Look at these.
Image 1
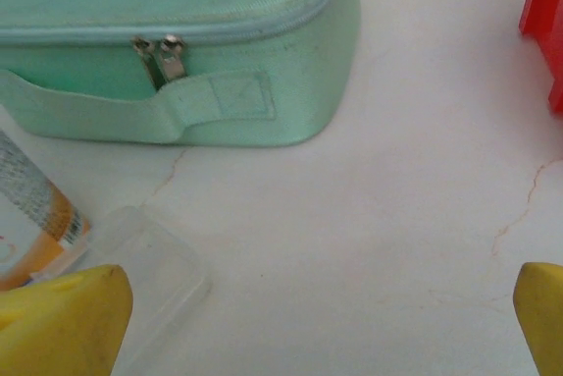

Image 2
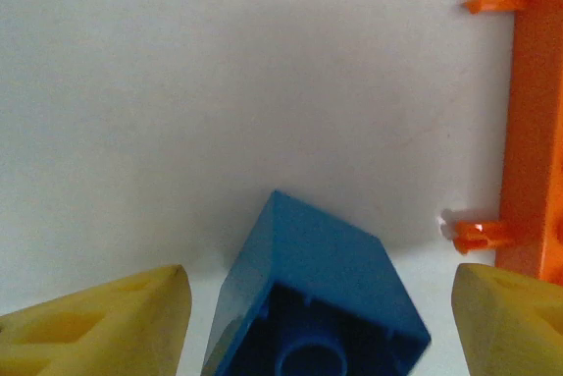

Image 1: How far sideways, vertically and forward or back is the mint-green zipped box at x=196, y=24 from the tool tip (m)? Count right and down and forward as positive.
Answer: (-0.060, -0.042, 0.124)
